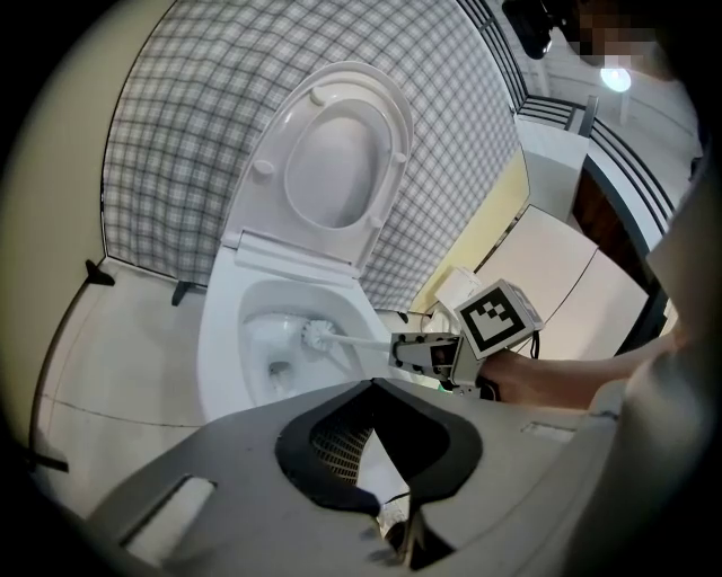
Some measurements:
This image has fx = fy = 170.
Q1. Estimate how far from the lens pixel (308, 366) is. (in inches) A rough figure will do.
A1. 18

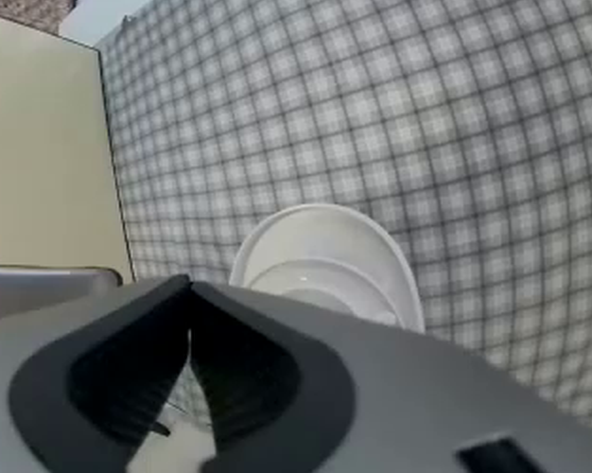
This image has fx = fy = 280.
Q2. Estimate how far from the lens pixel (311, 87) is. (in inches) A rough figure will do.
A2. 28

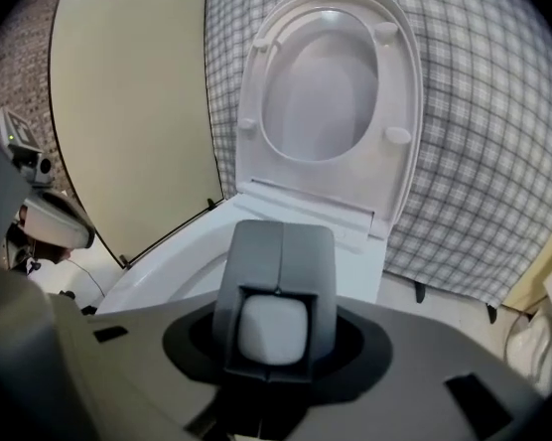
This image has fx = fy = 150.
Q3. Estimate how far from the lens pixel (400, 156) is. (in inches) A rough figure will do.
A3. 7

